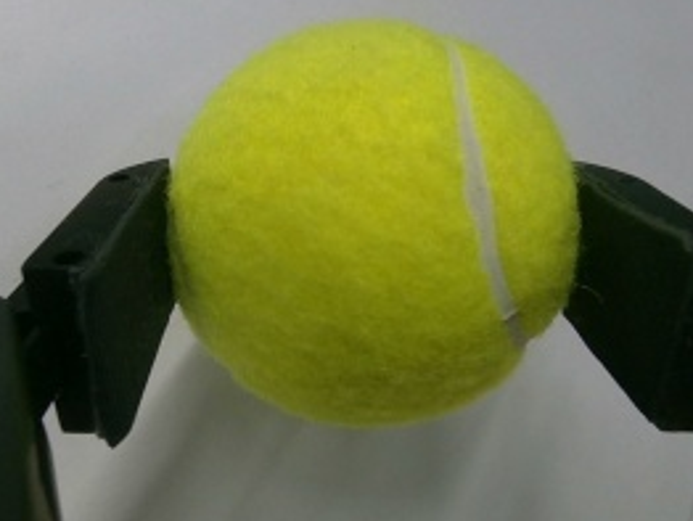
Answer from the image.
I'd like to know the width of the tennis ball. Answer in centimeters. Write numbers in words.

Seven centimetres.

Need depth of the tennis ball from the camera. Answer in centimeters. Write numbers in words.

Eight centimetres.

